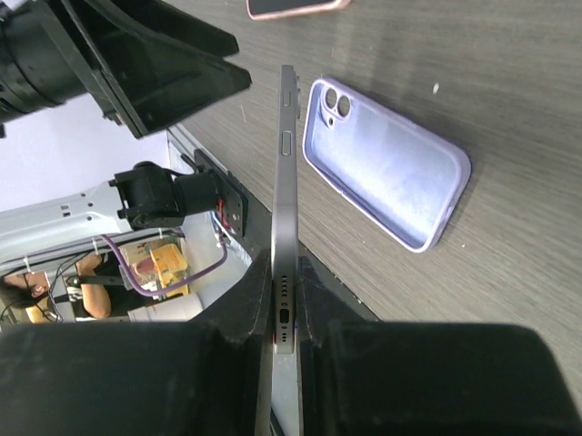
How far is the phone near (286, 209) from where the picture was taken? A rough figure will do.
Estimated at 108 mm.
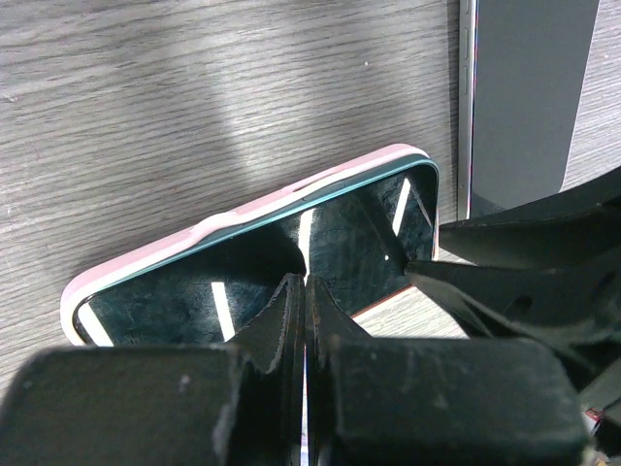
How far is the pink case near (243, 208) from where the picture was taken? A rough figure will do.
Estimated at 141 mm.
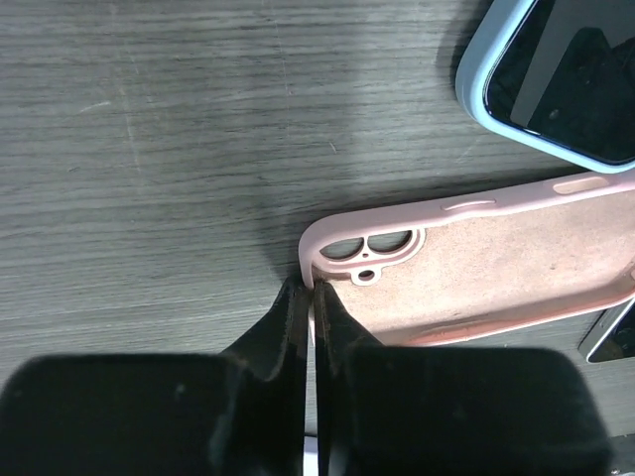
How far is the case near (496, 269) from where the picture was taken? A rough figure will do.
Estimated at 161 mm.
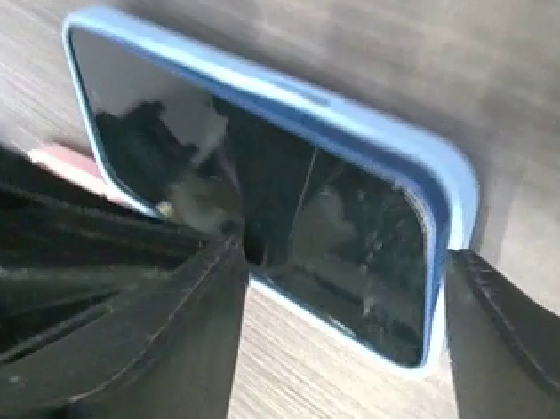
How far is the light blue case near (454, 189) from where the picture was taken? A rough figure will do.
Estimated at 159 mm.
